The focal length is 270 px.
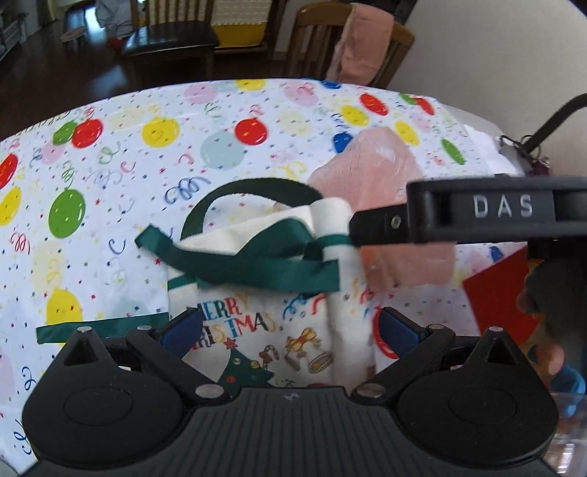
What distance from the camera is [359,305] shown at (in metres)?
0.128

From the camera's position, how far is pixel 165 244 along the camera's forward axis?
17.2 centimetres

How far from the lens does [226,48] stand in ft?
4.294

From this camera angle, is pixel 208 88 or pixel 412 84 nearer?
pixel 208 88

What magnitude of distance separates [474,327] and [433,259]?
13.4 centimetres

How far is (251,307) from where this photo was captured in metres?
0.158

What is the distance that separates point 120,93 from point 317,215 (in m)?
1.746

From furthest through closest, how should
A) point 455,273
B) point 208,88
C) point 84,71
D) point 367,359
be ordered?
point 84,71 > point 208,88 > point 455,273 > point 367,359

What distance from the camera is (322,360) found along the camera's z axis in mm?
136

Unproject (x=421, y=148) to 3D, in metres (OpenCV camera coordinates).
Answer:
(0.180, -0.131, 0.332)

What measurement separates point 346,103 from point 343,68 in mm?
555

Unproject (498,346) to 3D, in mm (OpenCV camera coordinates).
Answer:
(73, 36, 71)

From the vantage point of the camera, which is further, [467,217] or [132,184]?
[132,184]

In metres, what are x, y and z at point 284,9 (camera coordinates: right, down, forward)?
(-0.041, -1.454, 1.241)

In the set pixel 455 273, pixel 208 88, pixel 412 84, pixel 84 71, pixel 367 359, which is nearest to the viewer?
pixel 367 359

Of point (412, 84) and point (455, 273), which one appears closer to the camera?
point (455, 273)

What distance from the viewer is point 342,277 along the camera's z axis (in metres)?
0.131

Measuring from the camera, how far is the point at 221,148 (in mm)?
252

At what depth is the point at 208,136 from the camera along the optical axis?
0.254 meters

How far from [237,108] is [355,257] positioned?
9.29 inches

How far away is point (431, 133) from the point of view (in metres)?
0.361

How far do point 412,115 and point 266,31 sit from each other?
153.9cm

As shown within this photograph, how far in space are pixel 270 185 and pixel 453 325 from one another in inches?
8.51
